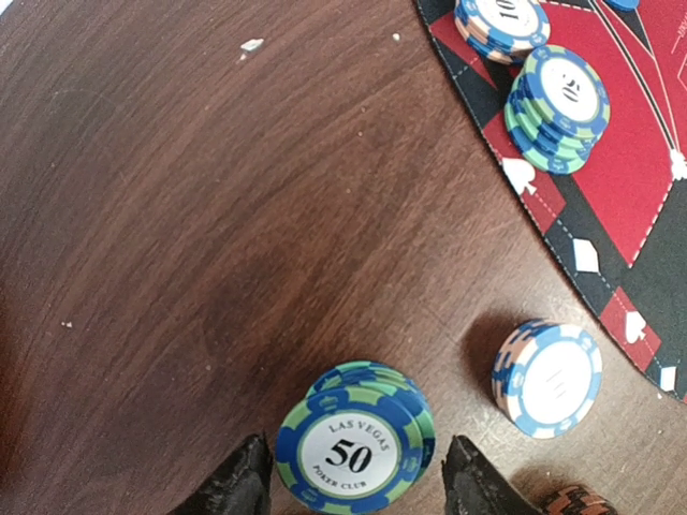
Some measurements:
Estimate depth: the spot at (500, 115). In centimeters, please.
11.8
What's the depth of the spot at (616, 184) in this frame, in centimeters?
12.2
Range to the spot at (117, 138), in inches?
4.4
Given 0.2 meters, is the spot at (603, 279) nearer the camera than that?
Yes.
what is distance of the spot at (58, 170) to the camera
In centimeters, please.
10.9
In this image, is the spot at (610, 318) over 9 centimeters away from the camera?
Yes.
